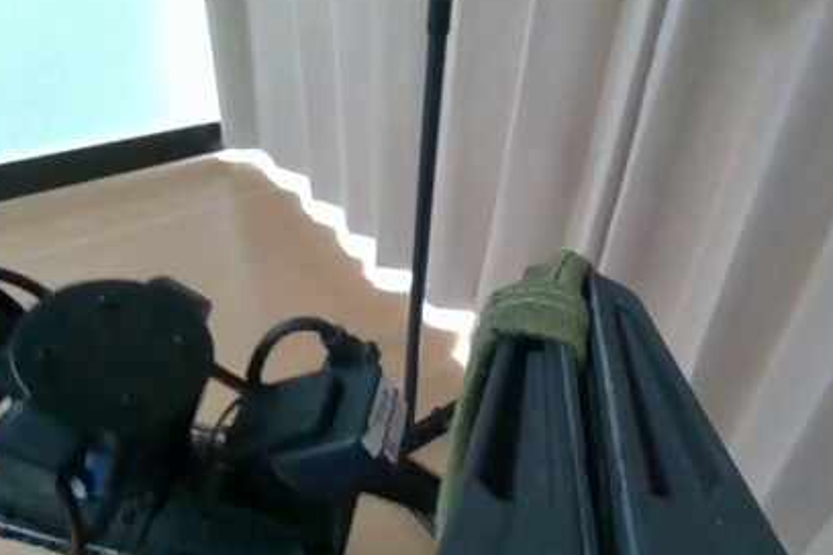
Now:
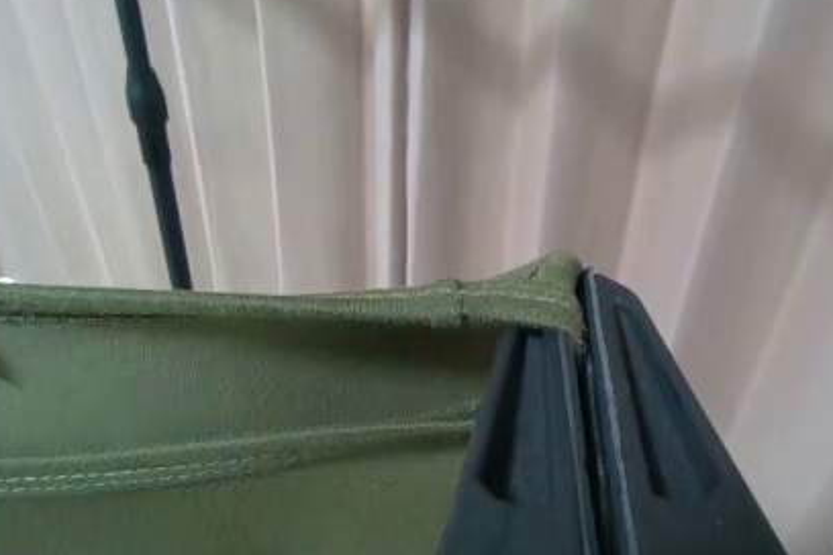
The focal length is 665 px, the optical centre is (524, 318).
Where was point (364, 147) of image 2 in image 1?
[609, 57]
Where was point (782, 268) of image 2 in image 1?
out of view
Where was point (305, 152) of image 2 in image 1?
[553, 53]
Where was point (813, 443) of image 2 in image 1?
out of view
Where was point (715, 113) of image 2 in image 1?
out of view
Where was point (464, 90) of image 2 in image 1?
[725, 7]
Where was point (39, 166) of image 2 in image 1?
[315, 44]
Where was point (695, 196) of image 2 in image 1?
out of view
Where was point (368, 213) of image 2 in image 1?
[597, 123]
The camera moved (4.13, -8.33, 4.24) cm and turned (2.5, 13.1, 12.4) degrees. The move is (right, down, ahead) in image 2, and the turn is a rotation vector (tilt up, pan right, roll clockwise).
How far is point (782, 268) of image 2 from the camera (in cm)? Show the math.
Match in image 1: out of view, so can't triangulate
Depth: about 68.3 cm
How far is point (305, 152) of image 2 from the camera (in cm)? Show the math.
Match in image 1: (553, 53)
Lens distortion: small
Corrected for the turn = (553, 53) rotated by (-2.5, -13.1, -12.4) degrees = (346, 96)
Parallax in y = 96 - 152 = -56 px
Pixels from centre = 96 - 318 = -222 px
Depth = (focal length * move down - pixels from centre * move ahead) / parallax = (665 * (-8.33) - (-222) * 4.24) / (-56) = (-5539.45 - (-941.28)) / (-56) = -4598.17 / (-56) = 82.1 cm
